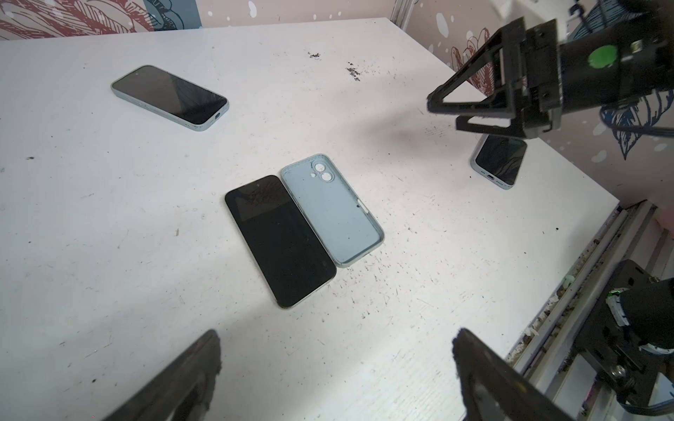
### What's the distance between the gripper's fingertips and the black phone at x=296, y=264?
168 mm.

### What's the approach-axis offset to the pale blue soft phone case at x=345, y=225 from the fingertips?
Around 195 mm to go.

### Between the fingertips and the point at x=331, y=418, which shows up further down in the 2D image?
The point at x=331, y=418 is further down in the 2D image.

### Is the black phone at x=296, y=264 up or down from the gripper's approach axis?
The gripper should go down.

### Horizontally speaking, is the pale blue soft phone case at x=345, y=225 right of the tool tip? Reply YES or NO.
YES

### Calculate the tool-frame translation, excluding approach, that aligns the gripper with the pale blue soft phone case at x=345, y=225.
Move 15 mm right and 68 mm down.

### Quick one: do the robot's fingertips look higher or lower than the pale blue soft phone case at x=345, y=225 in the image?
In the image, the robot's fingertips appear lower than the pale blue soft phone case at x=345, y=225.

